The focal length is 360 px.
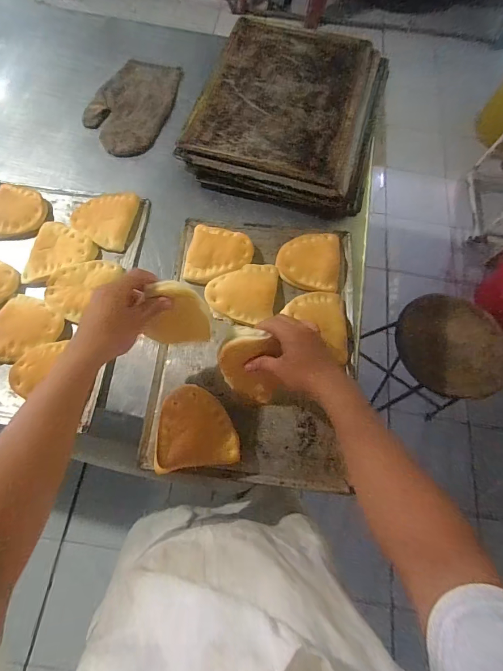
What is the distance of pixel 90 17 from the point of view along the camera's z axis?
88.0 centimetres

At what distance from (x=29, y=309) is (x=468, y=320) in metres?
1.040

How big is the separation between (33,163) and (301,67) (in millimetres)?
644

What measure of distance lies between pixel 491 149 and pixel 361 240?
4.751ft

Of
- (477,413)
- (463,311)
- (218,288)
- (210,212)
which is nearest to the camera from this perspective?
(218,288)

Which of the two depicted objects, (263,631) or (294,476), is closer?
(263,631)

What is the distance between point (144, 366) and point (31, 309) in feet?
0.707

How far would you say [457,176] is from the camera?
6.035 feet

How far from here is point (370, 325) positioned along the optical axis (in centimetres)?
167.5

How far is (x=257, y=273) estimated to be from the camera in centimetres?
64.6

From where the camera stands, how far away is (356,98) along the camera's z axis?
745mm

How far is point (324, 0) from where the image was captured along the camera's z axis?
78.06 inches

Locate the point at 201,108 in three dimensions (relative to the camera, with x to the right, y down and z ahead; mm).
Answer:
(-107, -484, 717)

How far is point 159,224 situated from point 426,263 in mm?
1726

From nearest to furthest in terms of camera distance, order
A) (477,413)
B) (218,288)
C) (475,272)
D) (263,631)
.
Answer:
(263,631), (218,288), (477,413), (475,272)

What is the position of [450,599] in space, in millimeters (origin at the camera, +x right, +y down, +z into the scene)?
(165, 217, 341)

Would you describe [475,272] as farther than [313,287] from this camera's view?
Yes

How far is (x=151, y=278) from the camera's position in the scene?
0.454 metres

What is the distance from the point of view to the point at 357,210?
71.8 cm

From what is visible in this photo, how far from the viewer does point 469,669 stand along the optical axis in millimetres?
286

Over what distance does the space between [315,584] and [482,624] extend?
12.9cm

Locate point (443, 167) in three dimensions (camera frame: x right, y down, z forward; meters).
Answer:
(1.021, -0.913, 1.922)

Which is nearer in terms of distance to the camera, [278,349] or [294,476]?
[278,349]
